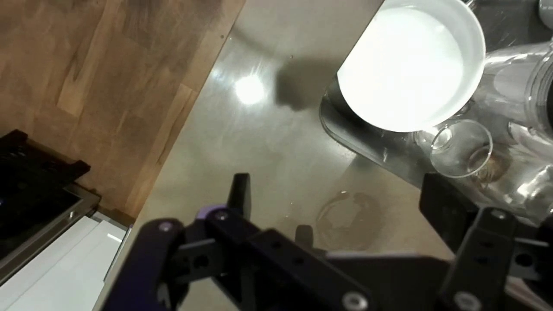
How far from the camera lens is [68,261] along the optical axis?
1106mm

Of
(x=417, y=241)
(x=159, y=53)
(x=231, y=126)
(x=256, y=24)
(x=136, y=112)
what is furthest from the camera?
(x=136, y=112)

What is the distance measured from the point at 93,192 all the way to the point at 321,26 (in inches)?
56.74

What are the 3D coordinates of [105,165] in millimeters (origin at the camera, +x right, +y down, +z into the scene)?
(-732, 36, 1343)

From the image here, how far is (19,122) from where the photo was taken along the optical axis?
1.299 metres

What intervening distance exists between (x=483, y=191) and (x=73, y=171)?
1.413 m

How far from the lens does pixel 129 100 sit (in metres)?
1.237

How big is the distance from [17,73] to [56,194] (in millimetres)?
491

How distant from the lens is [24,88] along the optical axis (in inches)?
49.10

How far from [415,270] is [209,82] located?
0.764ft

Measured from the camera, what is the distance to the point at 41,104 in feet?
4.153

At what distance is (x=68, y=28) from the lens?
3.788ft

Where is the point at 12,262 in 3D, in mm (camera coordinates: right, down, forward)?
(-814, 324, 971)

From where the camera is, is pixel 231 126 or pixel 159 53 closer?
pixel 231 126

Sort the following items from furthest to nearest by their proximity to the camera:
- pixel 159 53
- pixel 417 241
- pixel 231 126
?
pixel 159 53 > pixel 417 241 > pixel 231 126

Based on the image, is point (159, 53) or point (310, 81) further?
point (159, 53)

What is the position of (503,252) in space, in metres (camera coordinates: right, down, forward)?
(0.061, 0.026, 0.085)

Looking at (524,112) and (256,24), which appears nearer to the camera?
(256,24)

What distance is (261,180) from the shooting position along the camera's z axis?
307 millimetres

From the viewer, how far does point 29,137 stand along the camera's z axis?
1.320m

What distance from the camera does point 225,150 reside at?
0.298m

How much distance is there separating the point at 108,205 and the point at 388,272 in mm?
1554

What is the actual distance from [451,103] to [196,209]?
31.2cm
